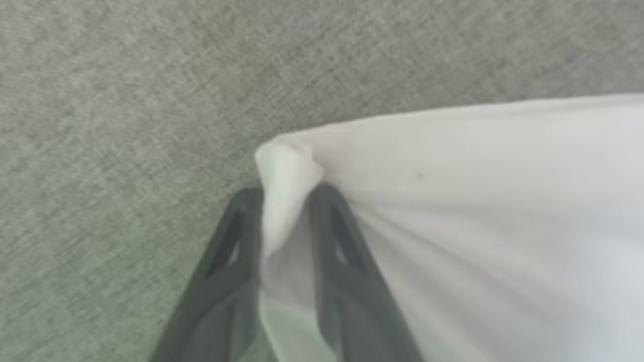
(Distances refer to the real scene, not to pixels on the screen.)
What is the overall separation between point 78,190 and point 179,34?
0.109ft

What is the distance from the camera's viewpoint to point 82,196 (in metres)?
0.09

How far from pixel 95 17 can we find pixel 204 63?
0.02 metres

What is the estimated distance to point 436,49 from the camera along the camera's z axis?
7.7cm

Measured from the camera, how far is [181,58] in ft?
0.27

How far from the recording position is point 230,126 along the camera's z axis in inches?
3.25

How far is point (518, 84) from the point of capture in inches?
3.03

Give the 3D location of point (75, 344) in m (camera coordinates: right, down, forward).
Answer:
(-0.046, 0.031, 0.092)

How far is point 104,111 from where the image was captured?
0.08 metres

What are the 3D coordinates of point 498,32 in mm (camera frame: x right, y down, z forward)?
(27, -23, 76)

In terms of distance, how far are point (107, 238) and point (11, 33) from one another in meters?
0.04

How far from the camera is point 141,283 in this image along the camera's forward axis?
0.09 meters

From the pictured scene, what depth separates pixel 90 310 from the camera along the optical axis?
9.0 centimetres

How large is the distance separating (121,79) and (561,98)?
7.2 centimetres

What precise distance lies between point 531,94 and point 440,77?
0.047ft

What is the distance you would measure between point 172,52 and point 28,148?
0.03 meters

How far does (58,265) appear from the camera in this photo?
0.09 m

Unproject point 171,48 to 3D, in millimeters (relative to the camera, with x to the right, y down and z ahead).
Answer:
(-25, -23, 82)
